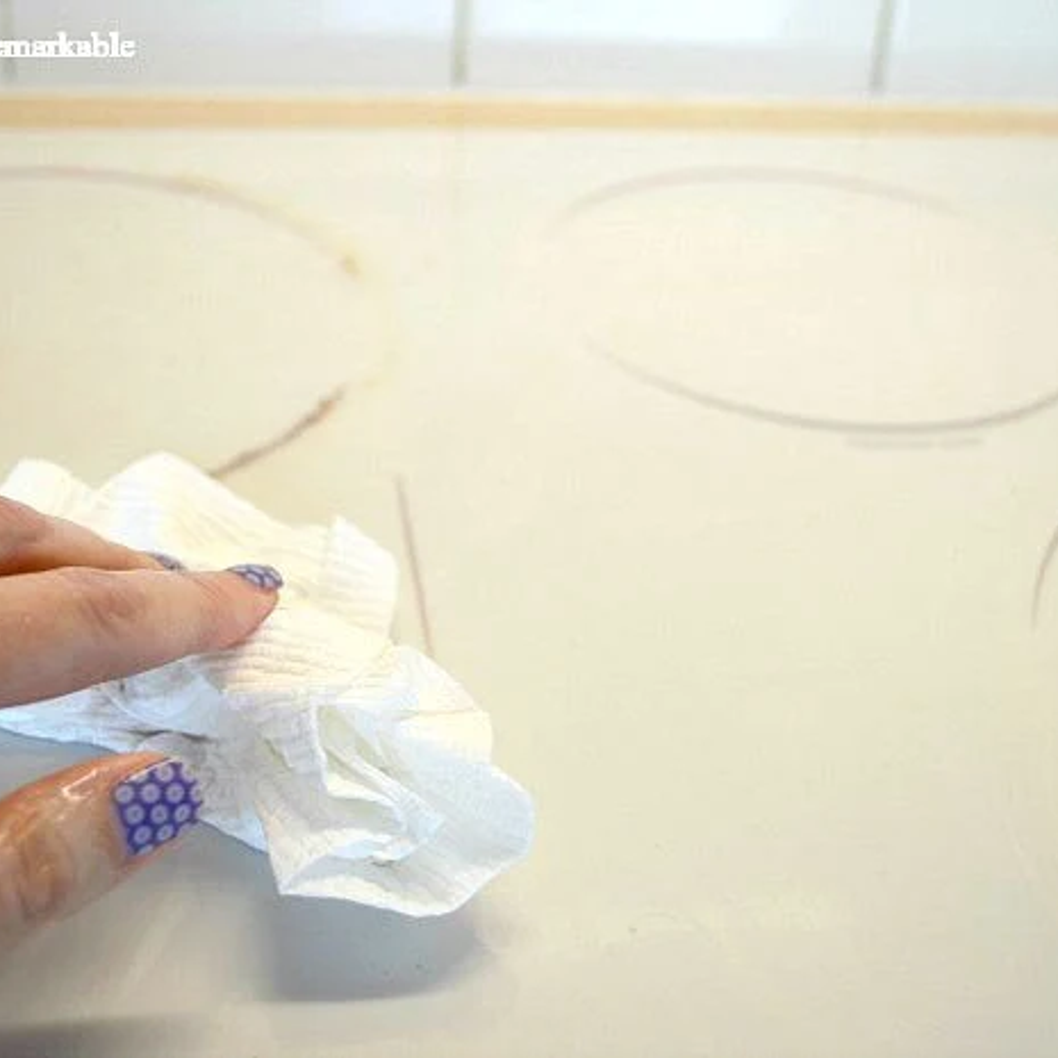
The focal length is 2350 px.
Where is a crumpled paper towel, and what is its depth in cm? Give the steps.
Position in the image: (299, 704)
Opposite edges: (21, 463), (485, 881)
Size in the image = √((485 - 21)² + (881 - 463)²) = 625 px
Real size ≈ 10.8 cm
Depth = focal length · real size / size in the image = 2350 · 10.8 / 625 = 40.6 cm
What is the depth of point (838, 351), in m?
0.572
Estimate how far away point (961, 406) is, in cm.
55.0
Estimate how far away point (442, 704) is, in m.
0.407
